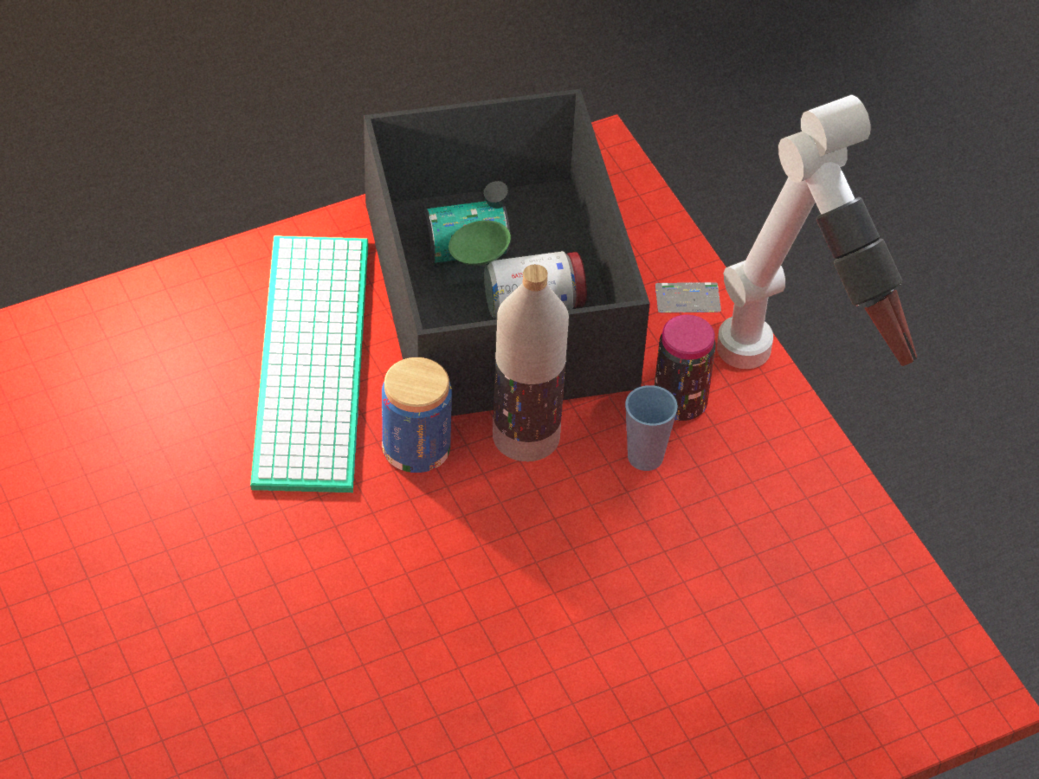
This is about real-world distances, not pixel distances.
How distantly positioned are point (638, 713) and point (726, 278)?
2.005 feet

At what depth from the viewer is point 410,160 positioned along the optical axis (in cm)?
353.8

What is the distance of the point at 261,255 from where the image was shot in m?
3.524

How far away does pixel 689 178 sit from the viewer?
4658 millimetres

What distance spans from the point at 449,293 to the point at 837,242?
67.7 cm

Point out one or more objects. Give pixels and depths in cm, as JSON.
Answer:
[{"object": "cap", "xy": [496, 195], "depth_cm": 347.9}, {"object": "bowl", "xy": [480, 242], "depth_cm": 345.9}]

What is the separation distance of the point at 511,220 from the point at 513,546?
0.562 meters

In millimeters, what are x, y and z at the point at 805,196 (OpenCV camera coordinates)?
(345, -233, 3097)

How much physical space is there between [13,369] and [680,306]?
2.936ft

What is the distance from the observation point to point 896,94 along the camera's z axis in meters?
4.818

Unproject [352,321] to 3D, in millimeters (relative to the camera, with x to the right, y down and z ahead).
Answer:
(-223, -91, 3430)

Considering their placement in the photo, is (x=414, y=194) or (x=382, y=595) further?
(x=414, y=194)

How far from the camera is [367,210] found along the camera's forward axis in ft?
11.751

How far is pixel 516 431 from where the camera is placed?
3266 millimetres

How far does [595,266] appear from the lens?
3.529m

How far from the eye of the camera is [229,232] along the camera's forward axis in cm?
453.5

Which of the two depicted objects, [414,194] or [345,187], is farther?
[345,187]

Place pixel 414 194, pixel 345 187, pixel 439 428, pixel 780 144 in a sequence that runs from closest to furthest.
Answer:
pixel 780 144
pixel 439 428
pixel 414 194
pixel 345 187
